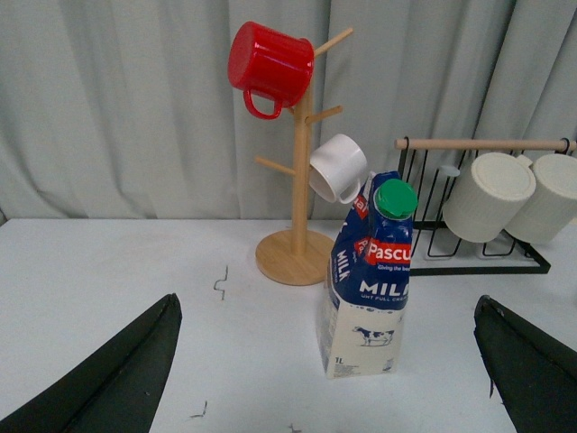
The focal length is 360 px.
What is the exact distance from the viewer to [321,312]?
0.433m

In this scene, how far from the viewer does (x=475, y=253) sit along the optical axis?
1.809 ft

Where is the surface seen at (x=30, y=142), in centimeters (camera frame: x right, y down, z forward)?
(-38.2, -11.8, 52.7)

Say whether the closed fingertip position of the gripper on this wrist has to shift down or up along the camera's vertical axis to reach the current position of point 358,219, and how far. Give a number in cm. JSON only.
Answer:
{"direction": "up", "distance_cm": 2.4}

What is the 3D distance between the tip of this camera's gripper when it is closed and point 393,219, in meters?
0.184

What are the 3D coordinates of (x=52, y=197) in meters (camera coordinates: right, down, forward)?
(-0.392, -0.041, 0.593)

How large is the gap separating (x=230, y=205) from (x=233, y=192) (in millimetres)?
28

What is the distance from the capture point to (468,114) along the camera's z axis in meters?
0.524

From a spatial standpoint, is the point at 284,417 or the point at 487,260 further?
the point at 487,260

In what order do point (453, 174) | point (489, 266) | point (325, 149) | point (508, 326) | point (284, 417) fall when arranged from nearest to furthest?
point (508, 326), point (284, 417), point (453, 174), point (325, 149), point (489, 266)

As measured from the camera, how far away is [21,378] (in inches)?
14.27

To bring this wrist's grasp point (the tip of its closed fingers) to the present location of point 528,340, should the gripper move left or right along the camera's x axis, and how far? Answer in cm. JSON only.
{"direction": "right", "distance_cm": 4.5}

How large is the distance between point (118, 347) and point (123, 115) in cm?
50.7

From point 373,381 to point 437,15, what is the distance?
44.0cm

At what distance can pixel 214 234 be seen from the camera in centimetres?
59.6

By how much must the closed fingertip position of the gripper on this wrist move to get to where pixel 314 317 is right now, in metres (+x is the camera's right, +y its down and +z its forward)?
(0.022, 0.095, 0.339)

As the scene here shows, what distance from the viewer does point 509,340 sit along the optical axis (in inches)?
3.34

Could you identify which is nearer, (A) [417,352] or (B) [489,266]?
(A) [417,352]

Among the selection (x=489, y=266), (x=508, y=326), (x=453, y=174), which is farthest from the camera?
(x=489, y=266)

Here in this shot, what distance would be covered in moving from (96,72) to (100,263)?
0.265 metres

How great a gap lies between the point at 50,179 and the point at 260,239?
1.145 feet

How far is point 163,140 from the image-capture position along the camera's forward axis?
522 millimetres

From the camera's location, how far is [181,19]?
43.3 cm

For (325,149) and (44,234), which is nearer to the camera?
(325,149)

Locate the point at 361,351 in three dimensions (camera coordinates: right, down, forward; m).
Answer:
(0.070, 0.125, 0.347)

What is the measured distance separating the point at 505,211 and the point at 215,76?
0.401 m

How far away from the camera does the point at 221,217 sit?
24.83 inches
